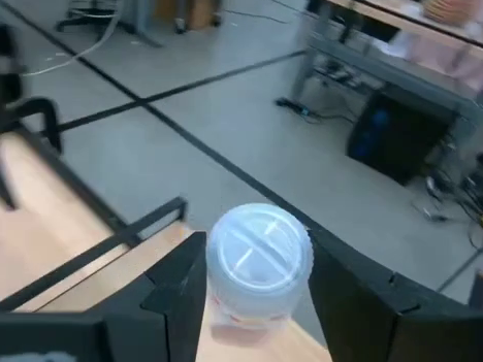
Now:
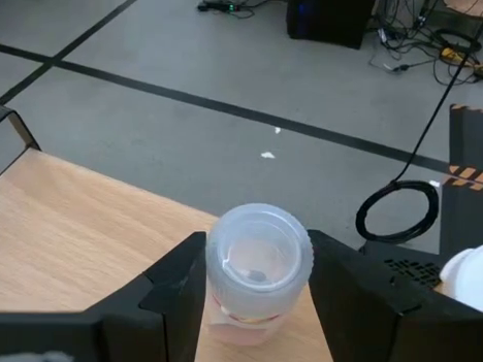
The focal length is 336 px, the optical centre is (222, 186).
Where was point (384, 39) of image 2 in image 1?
[430, 186]
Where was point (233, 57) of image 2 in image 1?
[292, 153]
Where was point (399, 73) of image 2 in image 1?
[437, 223]
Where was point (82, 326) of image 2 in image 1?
on the gripper
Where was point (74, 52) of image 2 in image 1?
[163, 100]
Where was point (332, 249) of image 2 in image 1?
on the gripper
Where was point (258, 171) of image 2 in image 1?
hidden
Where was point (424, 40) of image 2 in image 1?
[468, 201]
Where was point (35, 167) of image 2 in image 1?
[181, 234]
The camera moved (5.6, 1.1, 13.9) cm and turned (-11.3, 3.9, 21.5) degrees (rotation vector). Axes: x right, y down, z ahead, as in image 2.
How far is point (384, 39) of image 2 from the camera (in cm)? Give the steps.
In image 1: (430, 186)
Lens distortion: small
With the camera's turn undone = (430, 186) rotated by (11.3, -3.9, -21.5) degrees = (381, 48)
Disparity in y = 48 - 39 = 9 px, too small to triangulate
Estimated depth ~ 201.8 cm
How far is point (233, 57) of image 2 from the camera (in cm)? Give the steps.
In image 1: (292, 153)
Lens distortion: small
With the camera's turn undone = (292, 153) rotated by (11.3, -3.9, -21.5) degrees = (241, 66)
Disparity in y = 66 - 57 = 9 px, too small to triangulate
Estimated depth ~ 198.8 cm
